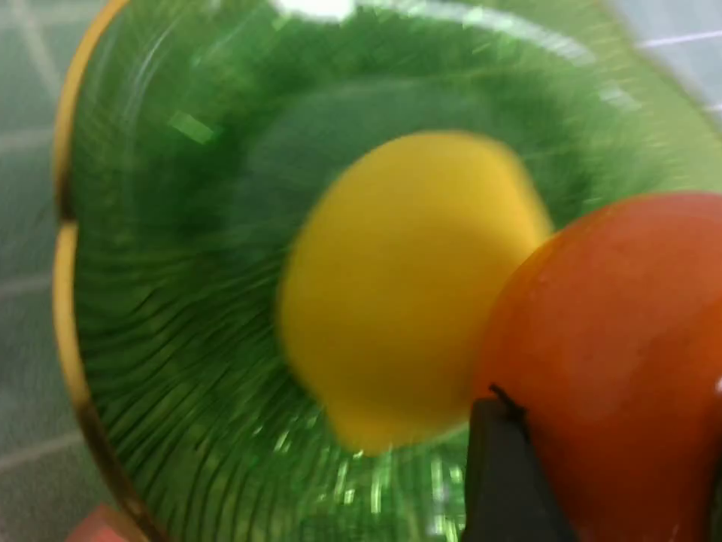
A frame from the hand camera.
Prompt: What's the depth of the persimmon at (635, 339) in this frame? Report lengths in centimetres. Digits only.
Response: 10.2

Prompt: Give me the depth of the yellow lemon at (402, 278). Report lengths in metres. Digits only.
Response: 0.197

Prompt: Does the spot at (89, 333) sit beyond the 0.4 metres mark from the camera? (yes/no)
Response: no

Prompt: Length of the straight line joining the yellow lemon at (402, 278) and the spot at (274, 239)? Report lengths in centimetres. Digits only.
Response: 4.4

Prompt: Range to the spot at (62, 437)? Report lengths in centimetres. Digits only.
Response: 16.6

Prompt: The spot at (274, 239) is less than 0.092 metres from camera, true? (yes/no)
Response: no

